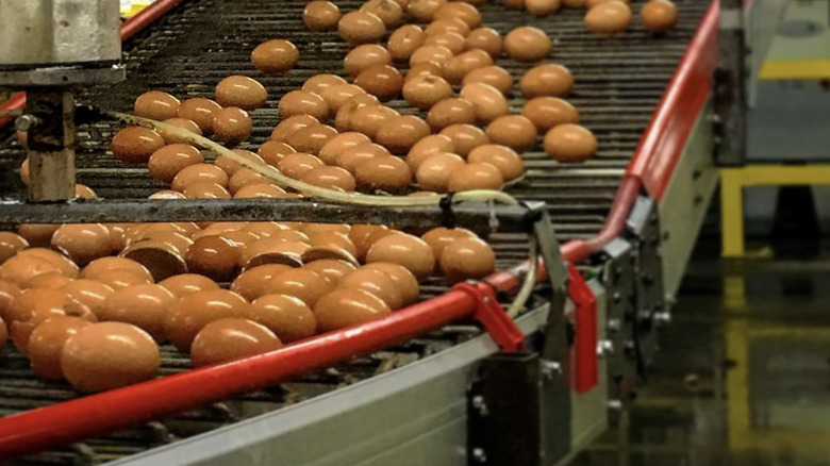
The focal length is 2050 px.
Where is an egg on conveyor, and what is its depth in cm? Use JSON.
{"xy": [109, 356], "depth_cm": 130.5}
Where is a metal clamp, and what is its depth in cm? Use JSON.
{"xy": [494, 317], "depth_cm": 156.2}
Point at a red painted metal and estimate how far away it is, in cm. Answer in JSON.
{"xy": [583, 333], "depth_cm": 169.1}
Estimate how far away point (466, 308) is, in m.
1.550
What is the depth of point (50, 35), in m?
1.193
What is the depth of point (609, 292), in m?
1.802
